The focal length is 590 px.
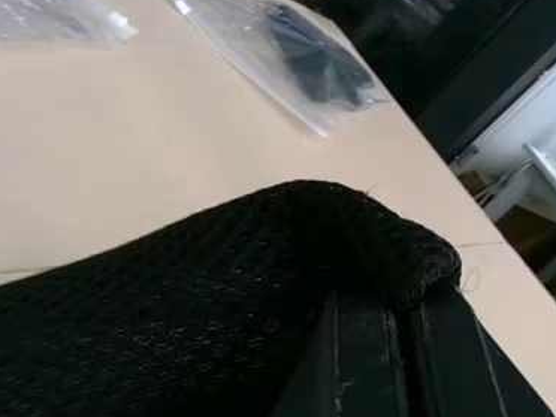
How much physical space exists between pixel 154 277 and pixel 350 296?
3.9 centimetres

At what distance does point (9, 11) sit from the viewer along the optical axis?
0.322 m

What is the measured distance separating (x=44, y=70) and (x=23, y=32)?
0.027 m

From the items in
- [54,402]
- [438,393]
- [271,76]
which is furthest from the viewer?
[271,76]

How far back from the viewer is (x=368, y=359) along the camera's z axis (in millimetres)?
66

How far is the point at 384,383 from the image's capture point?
63 mm

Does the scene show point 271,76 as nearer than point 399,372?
No

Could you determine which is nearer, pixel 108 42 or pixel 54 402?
pixel 54 402

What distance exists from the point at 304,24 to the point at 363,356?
0.587 meters

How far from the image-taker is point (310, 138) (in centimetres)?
48.1

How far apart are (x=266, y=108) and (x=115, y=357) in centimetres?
38.6

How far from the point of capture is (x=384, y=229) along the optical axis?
0.082 meters

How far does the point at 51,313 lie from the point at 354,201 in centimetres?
5.5

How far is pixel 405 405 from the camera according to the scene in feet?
0.202

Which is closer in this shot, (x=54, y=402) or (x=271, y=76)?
(x=54, y=402)

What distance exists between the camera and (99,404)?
94 mm

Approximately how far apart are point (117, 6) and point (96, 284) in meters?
0.352

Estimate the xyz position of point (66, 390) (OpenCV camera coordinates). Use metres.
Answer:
(-0.033, 0.029, 0.095)

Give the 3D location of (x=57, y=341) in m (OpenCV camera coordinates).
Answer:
(-0.036, 0.022, 0.099)

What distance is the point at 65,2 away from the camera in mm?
364

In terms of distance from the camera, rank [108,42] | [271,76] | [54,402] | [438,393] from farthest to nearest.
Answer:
[271,76], [108,42], [54,402], [438,393]

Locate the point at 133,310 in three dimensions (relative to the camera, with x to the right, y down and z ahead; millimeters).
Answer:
(-24, 17, 99)

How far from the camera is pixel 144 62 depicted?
0.386 meters
